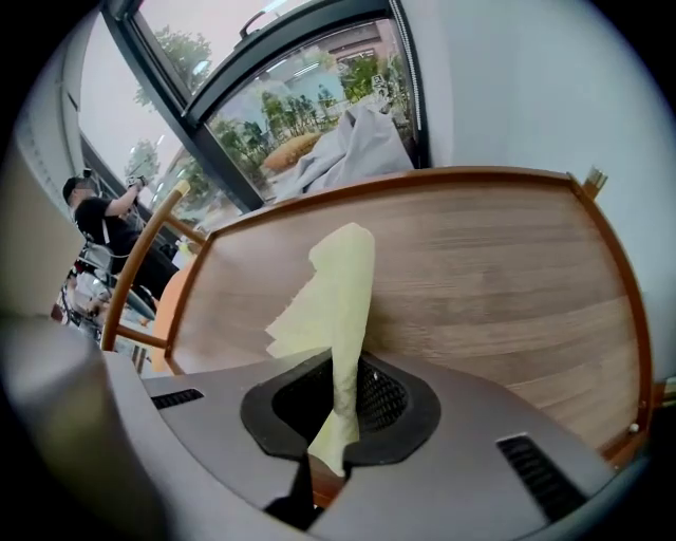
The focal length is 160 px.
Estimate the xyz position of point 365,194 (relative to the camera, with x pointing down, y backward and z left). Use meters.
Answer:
(-0.088, -0.177, -0.025)

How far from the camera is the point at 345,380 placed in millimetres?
84

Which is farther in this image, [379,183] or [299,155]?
[299,155]

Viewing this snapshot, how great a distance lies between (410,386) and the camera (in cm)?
5.6

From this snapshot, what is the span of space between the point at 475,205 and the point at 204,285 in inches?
15.78

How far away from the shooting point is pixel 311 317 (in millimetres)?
133

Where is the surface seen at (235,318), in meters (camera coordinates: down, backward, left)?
(0.059, -0.165, 0.132)

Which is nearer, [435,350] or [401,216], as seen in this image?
[435,350]

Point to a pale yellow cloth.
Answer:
(327,308)

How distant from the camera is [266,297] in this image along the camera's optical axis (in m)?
0.161

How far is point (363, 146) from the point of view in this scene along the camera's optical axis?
290mm

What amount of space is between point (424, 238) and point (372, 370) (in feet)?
0.360

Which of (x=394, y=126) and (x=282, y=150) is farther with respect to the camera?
(x=282, y=150)

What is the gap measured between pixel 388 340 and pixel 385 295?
0.034 meters

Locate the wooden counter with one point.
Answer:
[508, 276]

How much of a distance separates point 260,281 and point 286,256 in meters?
0.045

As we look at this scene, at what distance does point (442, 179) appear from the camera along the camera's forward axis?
142 millimetres

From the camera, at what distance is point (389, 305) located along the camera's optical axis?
0.373 ft

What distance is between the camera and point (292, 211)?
0.217 meters
